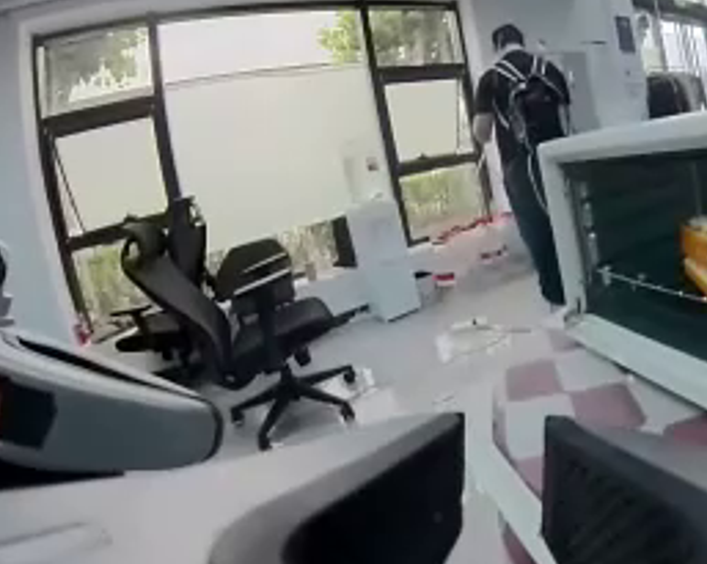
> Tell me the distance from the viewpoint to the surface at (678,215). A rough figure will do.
about 47cm
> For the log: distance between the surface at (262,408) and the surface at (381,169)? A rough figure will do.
about 173cm
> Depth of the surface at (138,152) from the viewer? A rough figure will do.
about 297cm
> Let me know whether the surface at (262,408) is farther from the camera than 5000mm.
no
